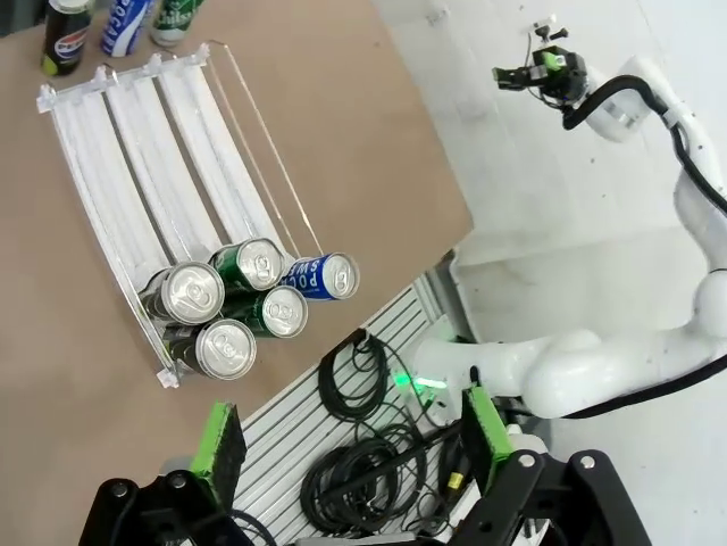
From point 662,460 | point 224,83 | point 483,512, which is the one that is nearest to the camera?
point 483,512

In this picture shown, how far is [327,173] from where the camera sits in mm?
631

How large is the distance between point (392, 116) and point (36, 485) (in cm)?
81.7

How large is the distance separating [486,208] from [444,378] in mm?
1227

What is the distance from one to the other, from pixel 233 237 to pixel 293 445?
1.326 feet

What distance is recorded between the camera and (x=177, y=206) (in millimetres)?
459

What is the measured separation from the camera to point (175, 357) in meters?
0.40

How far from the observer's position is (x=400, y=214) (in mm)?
733

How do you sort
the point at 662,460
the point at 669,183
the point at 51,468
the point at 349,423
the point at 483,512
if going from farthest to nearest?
the point at 662,460 > the point at 669,183 > the point at 349,423 > the point at 51,468 > the point at 483,512

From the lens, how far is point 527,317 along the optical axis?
1982 mm

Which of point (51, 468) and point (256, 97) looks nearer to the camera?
point (51, 468)

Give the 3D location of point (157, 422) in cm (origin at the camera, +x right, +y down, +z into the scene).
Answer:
(-23.9, 16.9, 41.9)

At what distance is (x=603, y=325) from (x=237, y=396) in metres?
1.79

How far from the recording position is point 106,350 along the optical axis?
39.2 centimetres

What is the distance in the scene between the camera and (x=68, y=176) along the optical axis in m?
0.37

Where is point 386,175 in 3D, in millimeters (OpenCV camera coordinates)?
(44, -182, 723)

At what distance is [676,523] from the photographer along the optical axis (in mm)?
1718

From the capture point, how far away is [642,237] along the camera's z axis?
4.676 ft

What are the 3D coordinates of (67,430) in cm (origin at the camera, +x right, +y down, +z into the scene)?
(-32.3, 16.8, 34.6)

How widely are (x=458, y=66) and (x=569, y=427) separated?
2001mm

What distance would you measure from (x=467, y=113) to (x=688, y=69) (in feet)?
3.29

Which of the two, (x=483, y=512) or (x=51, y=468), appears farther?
(x=51, y=468)

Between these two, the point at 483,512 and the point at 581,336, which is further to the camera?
the point at 581,336
